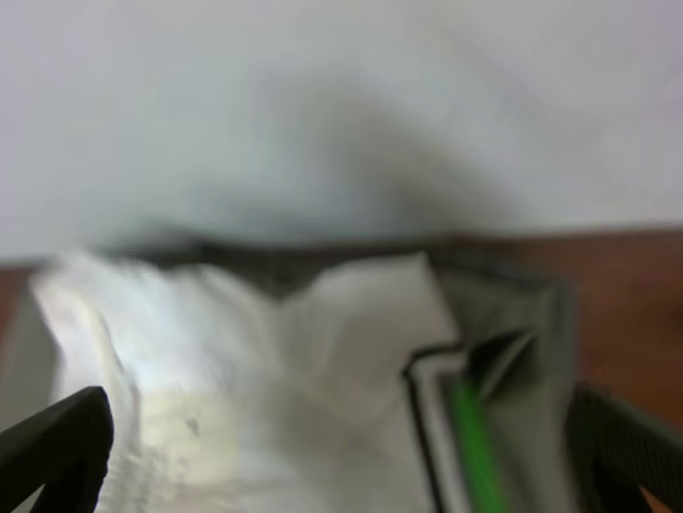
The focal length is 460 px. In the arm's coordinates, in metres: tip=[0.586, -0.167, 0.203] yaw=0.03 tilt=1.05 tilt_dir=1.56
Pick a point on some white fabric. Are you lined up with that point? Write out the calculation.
White fabric: at (251, 382)
Spot straight below the gripper: (317, 497)
Error right in the picture ≈ -0.031 m
Error up in the picture ≈ 0.045 m
Picture right, in the arm's axes = (cos(yaw), sin(yaw)) = (cos(0.03), sin(0.03)) = (1.000, 0.030)
Picture up, in the arm's axes = (-sin(yaw), cos(yaw)) = (-0.030, 1.000)
Move = error right * picture right + error up * picture up = -0.031 * (1.000, 0.030) + 0.045 * (-0.030, 1.000) = (-0.032, 0.044) m
New position = tip + move = (0.586, -0.167) + (-0.032, 0.044) = (0.554, -0.123) m
Length of the move = sqrt((-0.032)^2 + 0.044^2) = 0.054 m
Lined up (within 0.02 m)? 0.054 >= 0.02, so no
